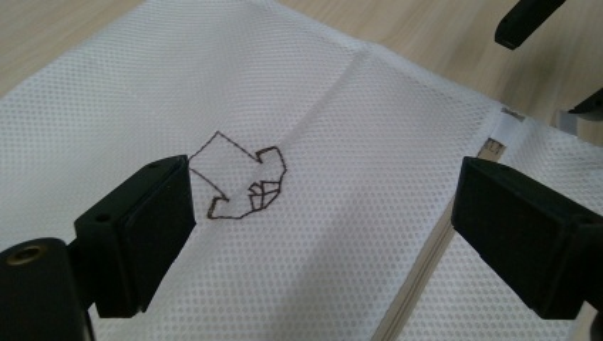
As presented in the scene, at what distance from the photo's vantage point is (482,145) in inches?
8.27

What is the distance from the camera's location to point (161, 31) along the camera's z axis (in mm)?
267

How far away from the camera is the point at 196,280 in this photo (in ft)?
0.577

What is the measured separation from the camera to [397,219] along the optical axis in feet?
0.618

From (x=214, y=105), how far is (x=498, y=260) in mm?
203

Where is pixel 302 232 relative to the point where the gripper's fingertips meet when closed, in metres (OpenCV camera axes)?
(-0.010, 0.035, 0.075)

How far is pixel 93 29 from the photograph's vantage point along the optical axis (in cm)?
26.9

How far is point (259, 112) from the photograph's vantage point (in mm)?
227

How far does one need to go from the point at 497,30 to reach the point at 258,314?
235 mm

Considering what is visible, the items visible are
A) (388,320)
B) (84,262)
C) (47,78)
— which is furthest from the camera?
(47,78)

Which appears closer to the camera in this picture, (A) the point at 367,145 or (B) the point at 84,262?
(B) the point at 84,262

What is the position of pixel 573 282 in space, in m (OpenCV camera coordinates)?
(0.060, 0.025, 0.068)

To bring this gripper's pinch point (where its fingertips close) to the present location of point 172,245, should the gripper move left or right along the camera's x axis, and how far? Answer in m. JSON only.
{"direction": "left", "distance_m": 0.045}

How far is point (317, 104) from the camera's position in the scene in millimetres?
231

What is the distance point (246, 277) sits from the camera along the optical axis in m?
0.176

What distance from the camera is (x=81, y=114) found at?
0.228 m

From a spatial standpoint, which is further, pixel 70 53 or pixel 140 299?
pixel 70 53

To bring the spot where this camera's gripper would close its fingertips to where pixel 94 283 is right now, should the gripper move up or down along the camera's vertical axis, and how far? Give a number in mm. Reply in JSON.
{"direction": "down", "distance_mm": 23}

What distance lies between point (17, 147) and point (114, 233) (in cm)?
22.3

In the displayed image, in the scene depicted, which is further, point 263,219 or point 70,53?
point 70,53

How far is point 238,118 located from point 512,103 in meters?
0.205

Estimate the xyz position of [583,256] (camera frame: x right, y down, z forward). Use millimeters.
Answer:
(61, 18, 66)

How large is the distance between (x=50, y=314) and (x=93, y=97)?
0.235 meters

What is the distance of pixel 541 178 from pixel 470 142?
4.8 cm

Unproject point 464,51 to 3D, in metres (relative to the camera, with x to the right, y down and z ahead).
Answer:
(0.134, -0.098, 0.253)

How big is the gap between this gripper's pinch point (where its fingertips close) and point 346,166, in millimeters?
94

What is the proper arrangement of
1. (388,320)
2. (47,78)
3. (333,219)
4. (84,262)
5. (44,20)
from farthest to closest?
(44,20), (47,78), (333,219), (388,320), (84,262)
